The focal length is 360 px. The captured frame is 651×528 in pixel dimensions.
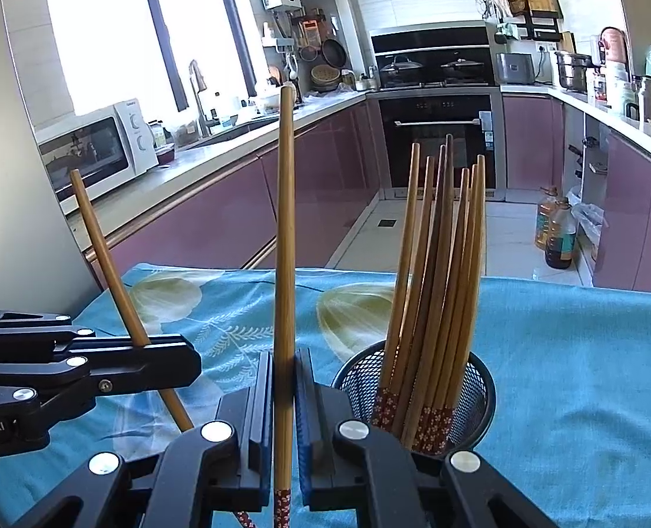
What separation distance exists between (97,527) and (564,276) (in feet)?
6.158

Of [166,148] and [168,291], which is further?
[166,148]

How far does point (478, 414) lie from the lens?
0.526 feet

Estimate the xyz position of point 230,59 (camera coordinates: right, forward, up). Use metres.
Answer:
(-0.588, 2.068, 1.371)

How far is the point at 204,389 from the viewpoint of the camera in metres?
0.321

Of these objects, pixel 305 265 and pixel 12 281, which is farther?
pixel 305 265

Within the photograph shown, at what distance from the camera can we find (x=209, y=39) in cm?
184.3

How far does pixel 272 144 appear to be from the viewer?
1.270m

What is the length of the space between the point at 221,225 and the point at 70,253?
0.545 m

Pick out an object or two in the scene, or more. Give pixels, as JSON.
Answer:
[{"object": "black mesh cup", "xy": [478, 399]}]

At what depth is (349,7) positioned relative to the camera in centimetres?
230.6

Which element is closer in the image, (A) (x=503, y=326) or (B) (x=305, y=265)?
(A) (x=503, y=326)

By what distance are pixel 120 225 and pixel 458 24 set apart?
2.560m

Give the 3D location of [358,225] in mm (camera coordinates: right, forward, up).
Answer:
(206, 2228, 239)

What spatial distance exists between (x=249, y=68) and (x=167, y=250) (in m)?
1.867

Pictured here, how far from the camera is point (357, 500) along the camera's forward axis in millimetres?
66

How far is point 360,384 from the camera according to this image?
0.684ft

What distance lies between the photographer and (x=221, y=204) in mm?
1030
